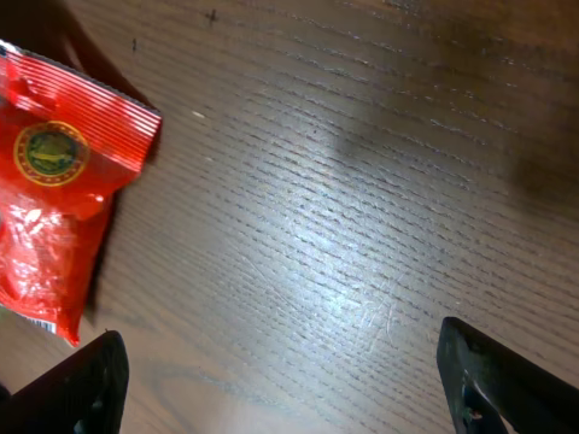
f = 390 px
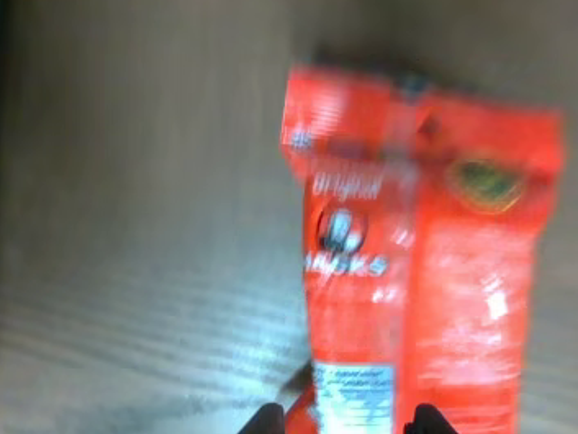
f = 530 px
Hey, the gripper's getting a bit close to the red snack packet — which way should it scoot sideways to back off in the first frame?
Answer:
right
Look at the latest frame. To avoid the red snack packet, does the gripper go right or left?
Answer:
left
